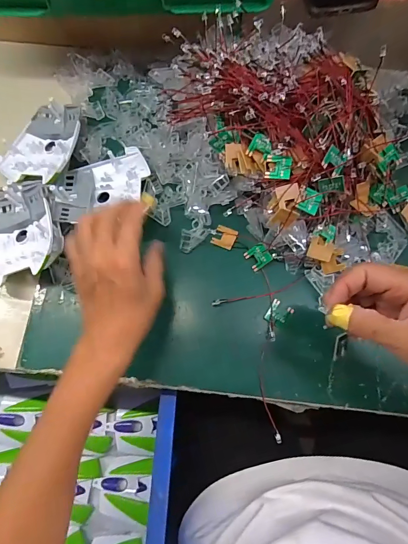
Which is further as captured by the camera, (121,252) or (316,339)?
(316,339)

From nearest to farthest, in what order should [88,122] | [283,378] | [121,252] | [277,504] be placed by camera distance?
1. [121,252]
2. [283,378]
3. [277,504]
4. [88,122]

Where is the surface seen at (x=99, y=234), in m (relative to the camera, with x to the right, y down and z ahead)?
(-0.094, -0.034, 0.319)

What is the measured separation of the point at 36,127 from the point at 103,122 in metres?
0.086

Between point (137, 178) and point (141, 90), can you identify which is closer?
point (137, 178)

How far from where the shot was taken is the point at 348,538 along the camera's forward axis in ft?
1.167

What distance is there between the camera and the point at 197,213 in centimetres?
40.8

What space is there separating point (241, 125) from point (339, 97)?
0.336 feet

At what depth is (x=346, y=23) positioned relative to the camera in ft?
1.403

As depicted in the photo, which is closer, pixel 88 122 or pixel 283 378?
pixel 283 378

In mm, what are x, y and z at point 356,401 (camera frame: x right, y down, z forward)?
(157, 133, 366)

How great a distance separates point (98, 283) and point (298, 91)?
0.267m

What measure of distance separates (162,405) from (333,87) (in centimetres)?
38.8

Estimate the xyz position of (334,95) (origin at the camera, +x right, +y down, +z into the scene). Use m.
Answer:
(0.133, -0.181, 0.362)

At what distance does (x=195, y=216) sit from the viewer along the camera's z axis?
0.409 meters

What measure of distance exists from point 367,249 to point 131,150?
0.294 metres

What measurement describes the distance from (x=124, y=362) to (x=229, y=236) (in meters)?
0.186

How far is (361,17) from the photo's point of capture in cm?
41.9

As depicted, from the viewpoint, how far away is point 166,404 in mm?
407

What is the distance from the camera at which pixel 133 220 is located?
1.059ft

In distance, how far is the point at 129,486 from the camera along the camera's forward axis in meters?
0.556

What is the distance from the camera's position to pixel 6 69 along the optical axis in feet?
1.738

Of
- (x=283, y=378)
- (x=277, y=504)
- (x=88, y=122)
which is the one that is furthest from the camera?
(x=88, y=122)
